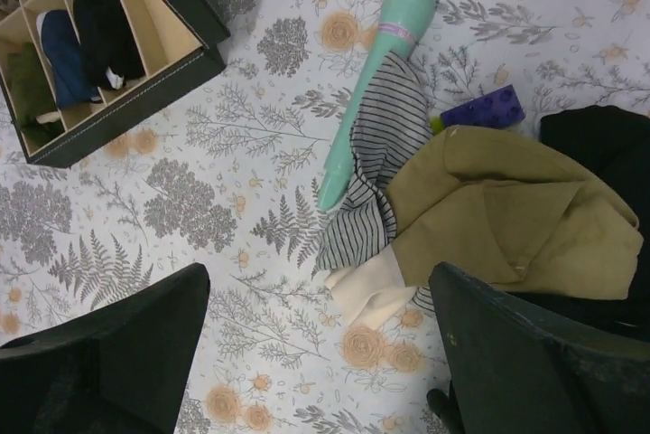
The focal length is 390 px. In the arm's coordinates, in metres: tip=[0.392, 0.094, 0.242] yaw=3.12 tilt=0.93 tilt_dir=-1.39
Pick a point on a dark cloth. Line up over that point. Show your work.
Dark cloth: pixel (108, 45)
Going straight down, the gripper lands at: (380, 248)
Offset right in the image ≈ -0.284 m
Offset up in the image ≈ 0.211 m
Image right, in the arm's axes = (cos(yaw), sin(yaw)) = (cos(3.12), sin(3.12)) = (-1.000, 0.022)
Image up, in the arm's axes = (-sin(yaw), cos(yaw)) = (-0.022, -1.000)
Move = offset right × image right + offset up × image up = -0.284 × (-1.000, 0.022) + 0.211 × (-0.022, -1.000) = (0.279, -0.217) m
Target = tip + move = (0.392, 0.094) + (0.279, -0.217) = (0.671, -0.123) m
Length of the move = √(0.279² + (-0.217)²) = 0.353 m
Lined up already (within 0.02 m)? 0.353 ≥ 0.02, so no
